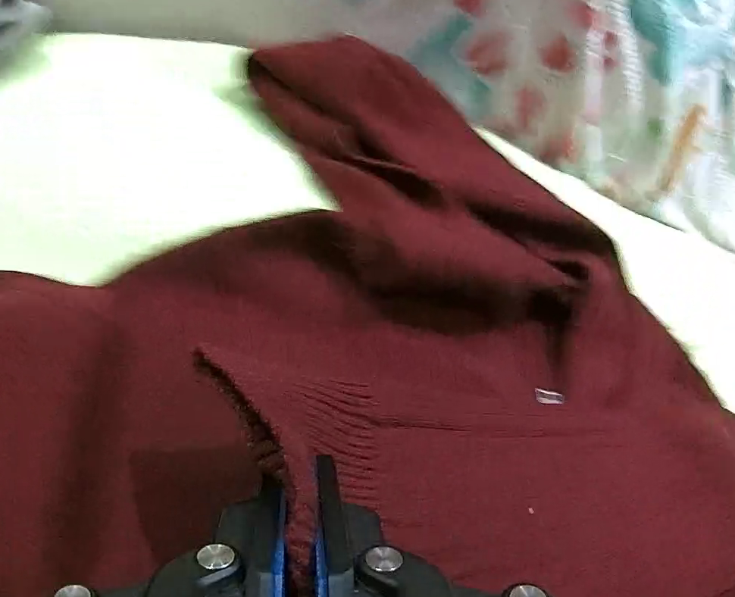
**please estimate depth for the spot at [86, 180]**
20.4 cm

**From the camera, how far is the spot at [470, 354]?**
23.2 cm

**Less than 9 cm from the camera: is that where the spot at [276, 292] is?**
no

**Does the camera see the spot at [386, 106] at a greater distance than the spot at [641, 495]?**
yes

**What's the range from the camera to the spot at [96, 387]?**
14.3 cm

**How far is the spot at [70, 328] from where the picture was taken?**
14.5 cm

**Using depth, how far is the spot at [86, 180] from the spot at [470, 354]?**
21.6 cm

